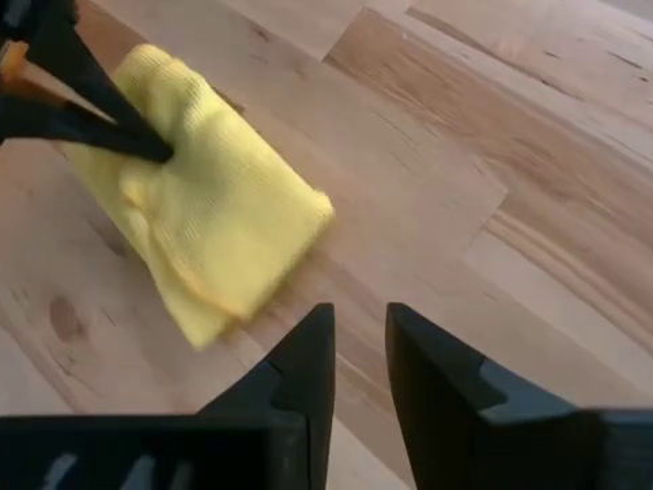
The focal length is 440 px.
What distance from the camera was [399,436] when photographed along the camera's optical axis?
18.4cm

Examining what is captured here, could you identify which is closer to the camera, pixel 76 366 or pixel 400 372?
pixel 400 372

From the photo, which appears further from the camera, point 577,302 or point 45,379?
point 45,379

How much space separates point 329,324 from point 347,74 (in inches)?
6.83

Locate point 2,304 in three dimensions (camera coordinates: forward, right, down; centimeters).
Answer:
(25.6, -19.3, 3.5)

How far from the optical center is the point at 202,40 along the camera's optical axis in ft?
0.86

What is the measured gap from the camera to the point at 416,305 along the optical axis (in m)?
0.20

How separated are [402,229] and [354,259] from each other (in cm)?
2.6

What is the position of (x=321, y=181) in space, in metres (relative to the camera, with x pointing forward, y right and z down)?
(0.220, -0.002, -0.032)

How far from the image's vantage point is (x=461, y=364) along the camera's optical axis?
2.83 inches

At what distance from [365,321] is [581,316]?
0.289 feet

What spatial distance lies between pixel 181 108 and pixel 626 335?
0.22 meters

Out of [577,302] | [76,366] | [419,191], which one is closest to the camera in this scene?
[577,302]

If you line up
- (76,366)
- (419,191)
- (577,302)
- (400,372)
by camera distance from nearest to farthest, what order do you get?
1. (400,372)
2. (577,302)
3. (419,191)
4. (76,366)

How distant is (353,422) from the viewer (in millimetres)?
190

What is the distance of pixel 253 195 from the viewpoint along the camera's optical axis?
0.686 feet

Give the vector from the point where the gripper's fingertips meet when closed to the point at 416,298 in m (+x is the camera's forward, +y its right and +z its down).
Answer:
(0.086, 0.031, 0.005)

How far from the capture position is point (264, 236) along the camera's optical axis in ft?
0.69

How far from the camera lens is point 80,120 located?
0.645 ft

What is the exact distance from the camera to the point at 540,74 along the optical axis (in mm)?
203

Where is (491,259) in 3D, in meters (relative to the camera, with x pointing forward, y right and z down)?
(0.191, 0.071, 0.006)

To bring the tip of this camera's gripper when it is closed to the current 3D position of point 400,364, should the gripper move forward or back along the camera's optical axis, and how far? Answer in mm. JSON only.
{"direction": "back", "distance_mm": 20}

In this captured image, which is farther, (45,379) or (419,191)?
(45,379)

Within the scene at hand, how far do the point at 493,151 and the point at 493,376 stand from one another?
0.510 feet

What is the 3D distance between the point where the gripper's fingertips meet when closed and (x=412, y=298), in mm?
91

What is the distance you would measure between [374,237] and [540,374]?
0.293 ft

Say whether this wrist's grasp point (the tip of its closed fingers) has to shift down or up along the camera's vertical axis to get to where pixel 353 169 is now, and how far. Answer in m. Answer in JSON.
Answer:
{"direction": "up", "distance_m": 0.056}
